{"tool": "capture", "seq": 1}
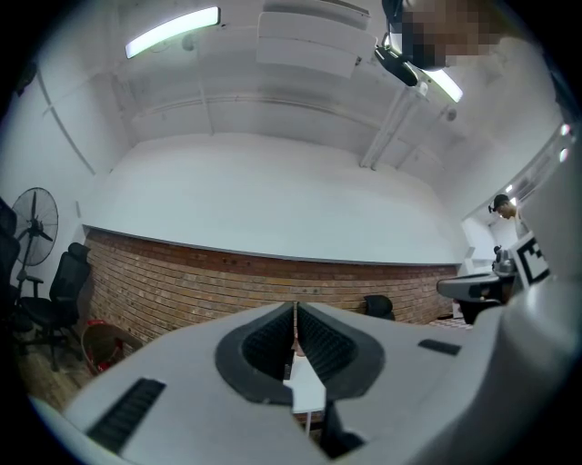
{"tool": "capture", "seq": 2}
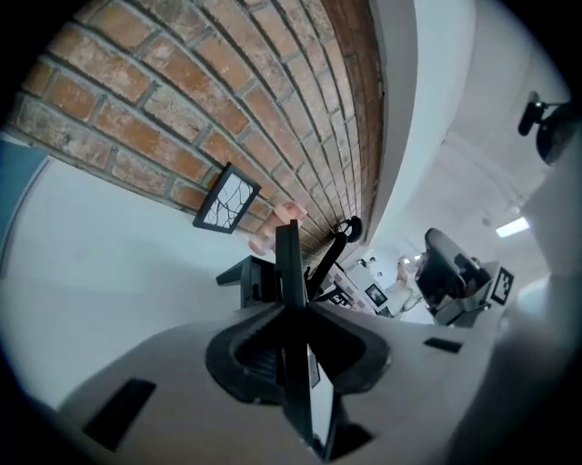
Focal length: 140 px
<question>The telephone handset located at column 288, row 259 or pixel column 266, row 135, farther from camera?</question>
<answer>pixel column 266, row 135</answer>
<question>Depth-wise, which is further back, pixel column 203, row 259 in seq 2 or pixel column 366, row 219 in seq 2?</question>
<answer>pixel column 366, row 219 in seq 2</answer>
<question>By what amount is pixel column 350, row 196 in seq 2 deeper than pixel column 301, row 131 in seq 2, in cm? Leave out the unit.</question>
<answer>43.8</answer>
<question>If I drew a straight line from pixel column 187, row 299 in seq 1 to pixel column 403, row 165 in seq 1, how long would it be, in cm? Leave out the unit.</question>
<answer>321.6</answer>
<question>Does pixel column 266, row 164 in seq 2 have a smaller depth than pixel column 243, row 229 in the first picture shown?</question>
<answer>Yes</answer>
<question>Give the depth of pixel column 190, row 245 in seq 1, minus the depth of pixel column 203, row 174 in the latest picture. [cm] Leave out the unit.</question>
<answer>65.6</answer>
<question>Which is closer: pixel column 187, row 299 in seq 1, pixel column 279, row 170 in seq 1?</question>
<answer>pixel column 187, row 299 in seq 1</answer>
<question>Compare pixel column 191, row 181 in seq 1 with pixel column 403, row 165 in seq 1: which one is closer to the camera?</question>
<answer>pixel column 191, row 181 in seq 1</answer>
